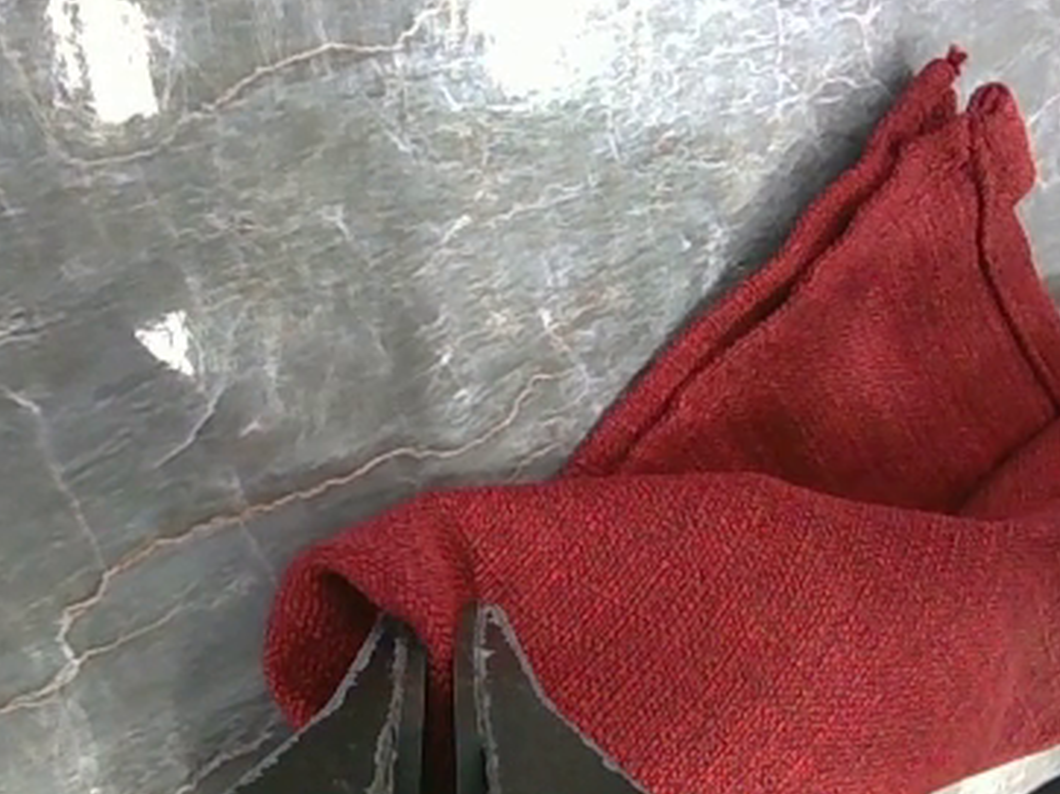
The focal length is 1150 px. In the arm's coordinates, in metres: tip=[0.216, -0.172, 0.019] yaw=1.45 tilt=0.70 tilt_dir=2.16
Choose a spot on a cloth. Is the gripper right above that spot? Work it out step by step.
Cloth: pixel (859, 558)
Where the gripper would land: (388, 587)
Error right in the image ≈ 0.060 m
Error up in the image ≈ 0.000 m
Image right, in the arm's axes = (cos(yaw), sin(yaw)) = (cos(1.45), sin(1.45)) = (0.121, 0.993)
Image up, in the arm's axes = (-sin(yaw), cos(yaw)) = (-0.993, 0.121)
Move = error right * image right + error up * image up = 0.060 * (0.121, 0.993) + 0.000 * (-0.993, 0.121) = (0.007, 0.060) m
New position = tip + move = (0.216, -0.172) + (0.007, 0.060) = (0.223, -0.112) m
Length of the move = sqrt(0.007^2 + 0.060^2) = 0.060 m
Lined up (within 0.02 m)? 0.060 >= 0.02, so no
